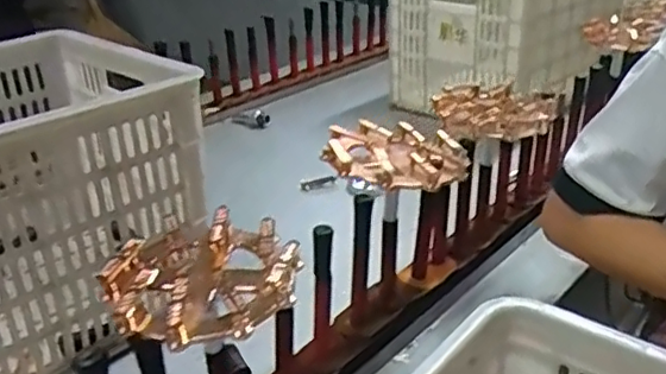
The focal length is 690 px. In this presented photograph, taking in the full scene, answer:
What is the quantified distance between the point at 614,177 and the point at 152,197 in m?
0.443

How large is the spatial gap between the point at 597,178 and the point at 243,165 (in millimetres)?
824

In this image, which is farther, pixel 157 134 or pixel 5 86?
pixel 5 86

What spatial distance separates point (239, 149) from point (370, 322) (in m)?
0.714

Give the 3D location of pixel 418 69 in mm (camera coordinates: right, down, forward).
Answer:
(153, -212, 1238)

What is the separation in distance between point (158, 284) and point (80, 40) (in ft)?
1.323

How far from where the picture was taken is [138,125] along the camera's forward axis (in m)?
0.638

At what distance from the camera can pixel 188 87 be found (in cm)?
66.4

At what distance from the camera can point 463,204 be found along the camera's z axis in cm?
79.9

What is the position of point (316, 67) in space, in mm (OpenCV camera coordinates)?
(-33, -248, 1427)

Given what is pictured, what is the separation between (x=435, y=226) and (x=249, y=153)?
67.3 cm

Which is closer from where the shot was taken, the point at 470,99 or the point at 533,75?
the point at 470,99

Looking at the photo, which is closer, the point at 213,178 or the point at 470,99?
the point at 470,99

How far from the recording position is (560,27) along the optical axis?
1.134m

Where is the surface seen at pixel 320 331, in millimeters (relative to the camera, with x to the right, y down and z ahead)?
(-12, 140, 673)

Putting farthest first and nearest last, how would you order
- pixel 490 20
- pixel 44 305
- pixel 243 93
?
1. pixel 243 93
2. pixel 490 20
3. pixel 44 305

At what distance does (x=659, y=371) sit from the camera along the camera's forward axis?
1.696 ft

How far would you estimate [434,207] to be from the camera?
0.741 meters

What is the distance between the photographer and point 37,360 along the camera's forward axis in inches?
26.64

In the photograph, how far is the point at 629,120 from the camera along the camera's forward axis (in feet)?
2.061

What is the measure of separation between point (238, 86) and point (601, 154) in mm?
814

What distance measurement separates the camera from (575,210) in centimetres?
68.0

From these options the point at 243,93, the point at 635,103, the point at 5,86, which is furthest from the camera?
the point at 243,93
